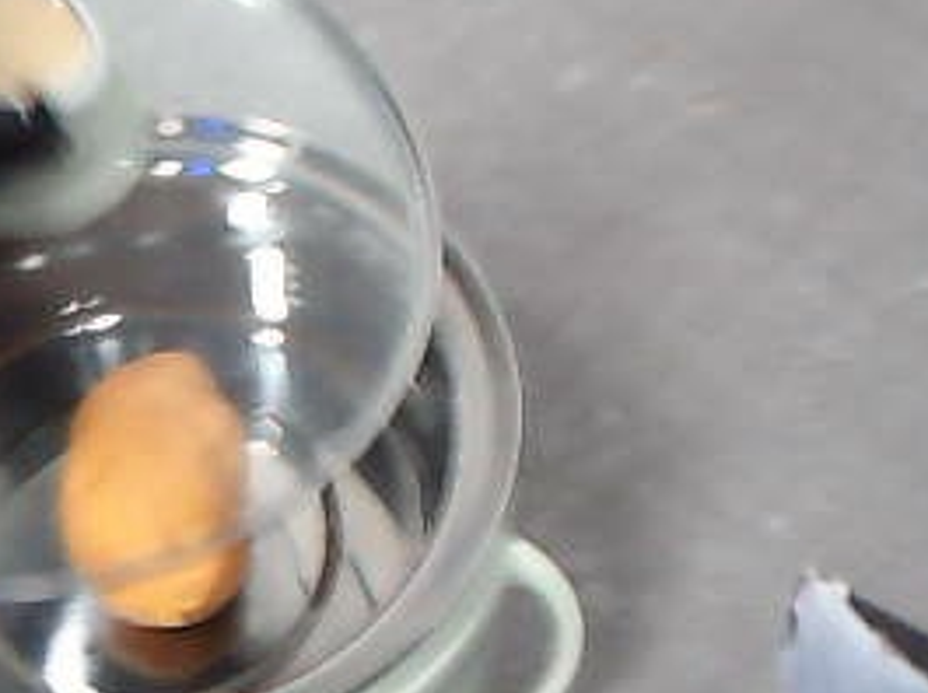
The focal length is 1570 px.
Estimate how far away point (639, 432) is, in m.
0.628
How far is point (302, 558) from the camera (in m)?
0.561
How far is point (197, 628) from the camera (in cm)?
53.2
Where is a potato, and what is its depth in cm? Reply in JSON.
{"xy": [159, 484], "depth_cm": 49.8}
